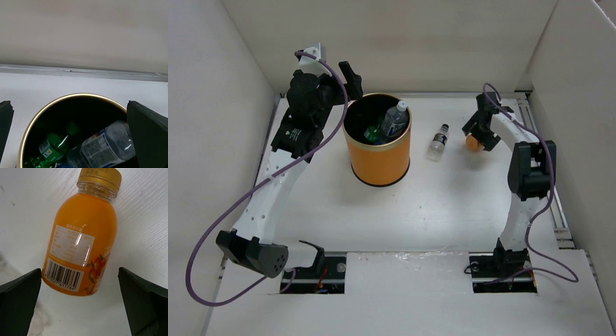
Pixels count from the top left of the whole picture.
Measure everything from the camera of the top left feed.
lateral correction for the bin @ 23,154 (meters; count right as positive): -0.066
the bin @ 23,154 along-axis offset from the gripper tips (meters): 0.007
